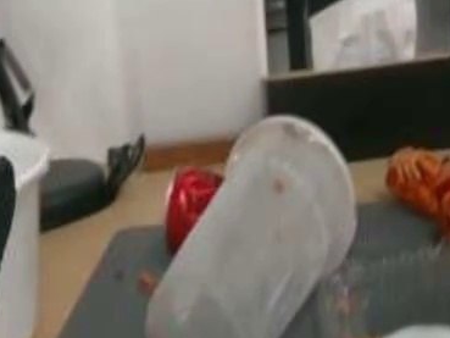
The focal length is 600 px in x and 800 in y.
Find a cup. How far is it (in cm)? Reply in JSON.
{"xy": [257, 262], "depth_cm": 30.2}
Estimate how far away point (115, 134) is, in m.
0.76
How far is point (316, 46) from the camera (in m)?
0.70
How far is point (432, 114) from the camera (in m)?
0.63
